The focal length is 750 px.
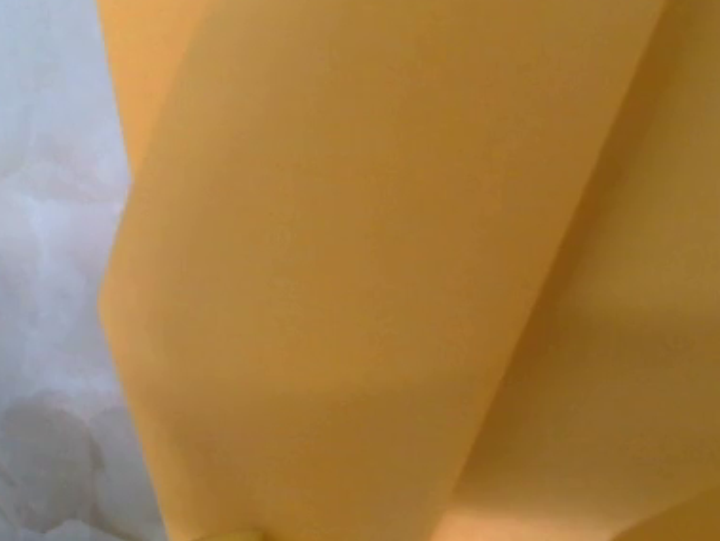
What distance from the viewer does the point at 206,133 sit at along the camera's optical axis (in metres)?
0.085

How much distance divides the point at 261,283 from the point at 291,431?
1.9 cm

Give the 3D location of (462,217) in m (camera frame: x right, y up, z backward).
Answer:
(0.010, 0.005, -0.073)

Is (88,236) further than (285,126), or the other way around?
(88,236)

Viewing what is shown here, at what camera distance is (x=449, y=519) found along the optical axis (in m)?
0.085

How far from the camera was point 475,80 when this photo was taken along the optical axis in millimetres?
69

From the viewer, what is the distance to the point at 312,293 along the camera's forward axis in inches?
3.29

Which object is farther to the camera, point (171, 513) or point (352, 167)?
point (171, 513)

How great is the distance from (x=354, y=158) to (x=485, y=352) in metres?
0.024

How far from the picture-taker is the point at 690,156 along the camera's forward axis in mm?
62

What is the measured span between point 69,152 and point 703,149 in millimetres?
74

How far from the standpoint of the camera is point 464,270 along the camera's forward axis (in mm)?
75

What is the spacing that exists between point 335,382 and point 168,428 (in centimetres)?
3.1

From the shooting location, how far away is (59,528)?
0.422ft

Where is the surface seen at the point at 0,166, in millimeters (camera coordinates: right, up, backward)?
(-47, 14, -104)

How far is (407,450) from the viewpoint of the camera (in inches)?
3.35

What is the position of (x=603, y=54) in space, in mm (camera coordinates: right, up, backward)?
(21, 19, -63)

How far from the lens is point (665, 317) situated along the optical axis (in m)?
0.066

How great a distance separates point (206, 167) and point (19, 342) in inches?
1.93

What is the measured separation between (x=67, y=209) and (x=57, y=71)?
0.018m
